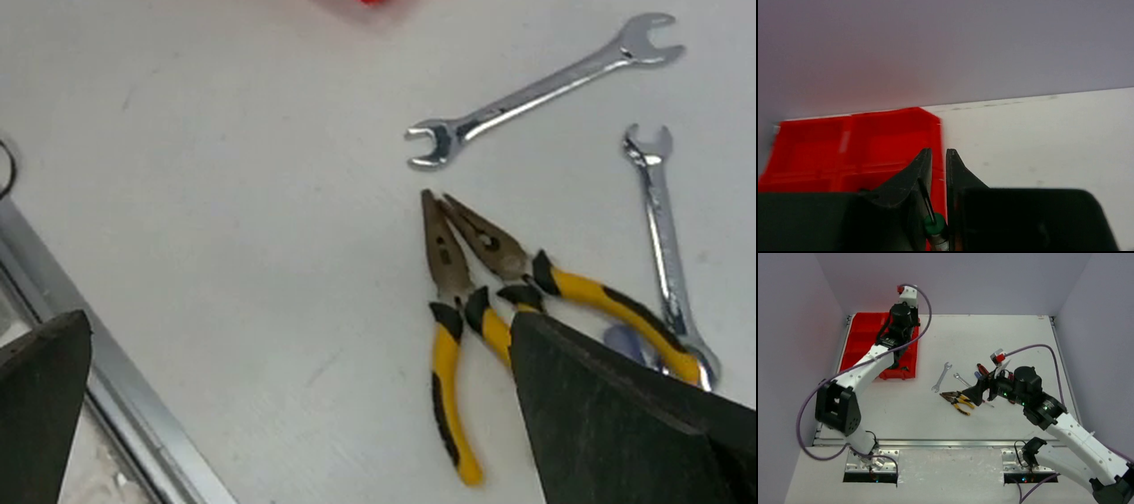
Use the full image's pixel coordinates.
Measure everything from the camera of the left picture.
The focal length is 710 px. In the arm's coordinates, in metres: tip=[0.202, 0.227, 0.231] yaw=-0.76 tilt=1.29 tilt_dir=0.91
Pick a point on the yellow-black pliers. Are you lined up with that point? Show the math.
Yellow-black pliers: at (477, 323)
Where the gripper would land if lowered vertically: (462, 453)
Error right in the picture ~ 0.015 m
Error up in the picture ~ 0.065 m
Picture right, in the arm's axes = (cos(yaw), sin(yaw)) = (cos(-0.76), sin(-0.76)) = (0.725, -0.689)
Picture up, in the arm's axes = (-sin(yaw), cos(yaw)) = (0.689, 0.725)
Move = error right * picture right + error up * picture up = 0.015 * (0.725, -0.689) + 0.065 * (0.689, 0.725) = (0.056, 0.037) m
Target = tip + move = (0.202, 0.227) + (0.056, 0.037) = (0.258, 0.264) m
Distance to move = sqrt(0.056**2 + 0.037**2) = 0.067 m
Lined up (within 0.02 m)? 0.067 >= 0.02, so no
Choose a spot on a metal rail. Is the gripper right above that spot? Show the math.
Metal rail: at (140, 423)
Where the gripper would land if lowered vertically: (462, 453)
Error right in the picture ~ -0.197 m
Error up in the picture ~ 0.029 m
Picture right, in the arm's axes = (cos(yaw), sin(yaw)) = (cos(-0.76), sin(-0.76)) = (0.725, -0.689)
Picture up, in the arm's axes = (-sin(yaw), cos(yaw)) = (0.689, 0.725)
Move = error right * picture right + error up * picture up = -0.197 * (0.725, -0.689) + 0.029 * (0.689, 0.725) = (-0.123, 0.157) m
Target = tip + move = (0.202, 0.227) + (-0.123, 0.157) = (0.079, 0.384) m
Distance to move = sqrt((-0.123)**2 + 0.157**2) = 0.199 m
Lined up (within 0.02 m)? 0.199 >= 0.02, so no
